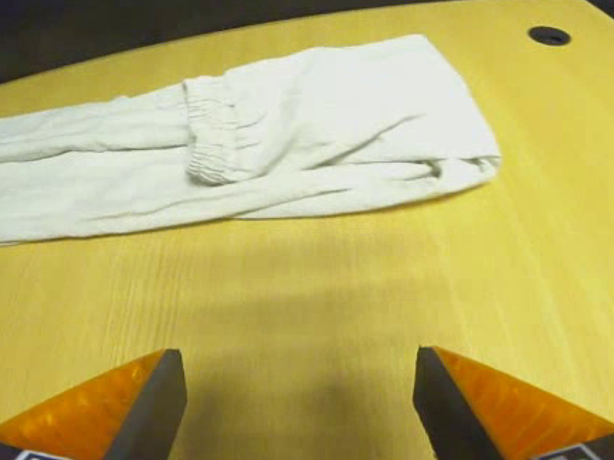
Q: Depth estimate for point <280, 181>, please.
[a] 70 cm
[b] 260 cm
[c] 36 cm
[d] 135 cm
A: c
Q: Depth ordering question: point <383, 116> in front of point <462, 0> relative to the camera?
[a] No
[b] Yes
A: b
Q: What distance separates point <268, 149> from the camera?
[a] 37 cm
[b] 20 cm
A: a
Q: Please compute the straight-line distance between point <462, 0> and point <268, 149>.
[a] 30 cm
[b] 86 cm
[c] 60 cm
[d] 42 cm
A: d
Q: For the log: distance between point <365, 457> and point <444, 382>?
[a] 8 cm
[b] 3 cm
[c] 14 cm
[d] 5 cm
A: c
